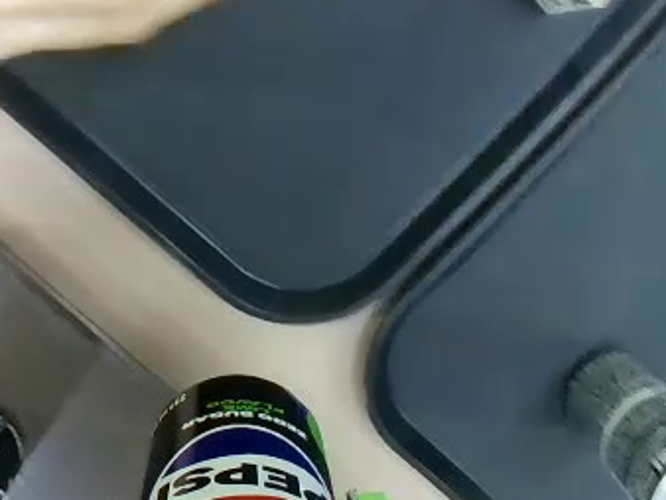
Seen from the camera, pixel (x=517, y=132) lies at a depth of 339 mm.
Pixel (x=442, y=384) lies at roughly 368 mm from the camera.
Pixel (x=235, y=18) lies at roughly 309 mm from the camera.
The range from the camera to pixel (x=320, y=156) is 330 mm.
